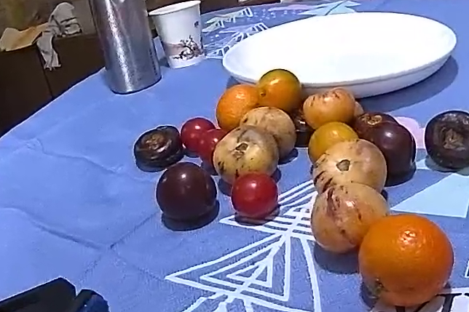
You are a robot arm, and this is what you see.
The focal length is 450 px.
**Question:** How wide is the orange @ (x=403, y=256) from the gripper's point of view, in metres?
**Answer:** 0.044 metres

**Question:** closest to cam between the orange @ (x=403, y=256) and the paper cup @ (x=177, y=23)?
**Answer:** the orange

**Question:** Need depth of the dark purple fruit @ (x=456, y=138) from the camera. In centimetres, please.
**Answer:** 29.7 centimetres

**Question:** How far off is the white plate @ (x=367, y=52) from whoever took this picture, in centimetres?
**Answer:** 52.0 centimetres

